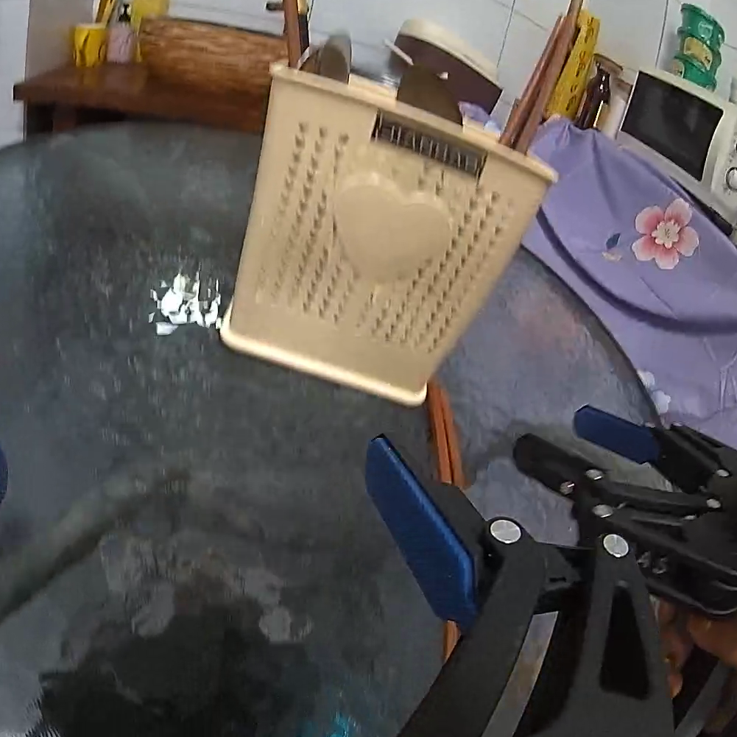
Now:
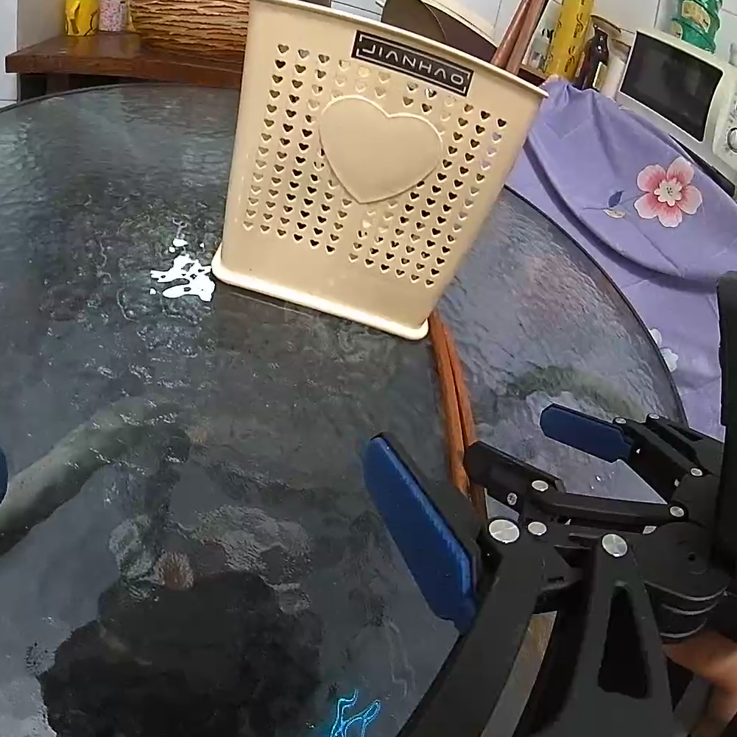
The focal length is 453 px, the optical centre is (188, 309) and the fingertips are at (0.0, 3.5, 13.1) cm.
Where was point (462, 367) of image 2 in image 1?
[456, 429]
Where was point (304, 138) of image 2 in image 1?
[318, 214]
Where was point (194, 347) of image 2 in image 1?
[203, 413]
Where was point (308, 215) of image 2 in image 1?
[318, 287]
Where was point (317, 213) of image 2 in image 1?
[326, 286]
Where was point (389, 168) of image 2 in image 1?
[399, 247]
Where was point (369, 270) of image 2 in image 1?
[373, 340]
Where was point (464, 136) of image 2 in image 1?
[473, 217]
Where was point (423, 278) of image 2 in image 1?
[424, 347]
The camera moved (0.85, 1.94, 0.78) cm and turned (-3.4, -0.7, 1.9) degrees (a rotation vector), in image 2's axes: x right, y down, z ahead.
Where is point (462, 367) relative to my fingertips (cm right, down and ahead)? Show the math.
Same point in image 1: (456, 429)
Lens distortion: too large to triangulate
Depth by eye ≈ 22.6 cm
Right of the camera ≈ 15.9 cm
Down from the camera ≈ 3.3 cm
From the fingertips = (right, down, depth) - fingertips = (15.9, 3.3, 22.6) - (0.0, 3.5, 13.1) = (15.9, -0.2, 9.5) cm
Between the fingers? no
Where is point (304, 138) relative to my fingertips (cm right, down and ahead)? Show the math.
Same point in image 1: (318, 214)
Lens distortion: too large to triangulate
Depth by eye ≈ 18.8 cm
Right of the camera ≈ 5.2 cm
Down from the camera ≈ -7.7 cm
From the fingertips = (right, down, depth) - fingertips = (5.2, -7.7, 18.8) - (0.0, 3.5, 13.1) = (5.2, -11.2, 5.7) cm
Between the fingers? no
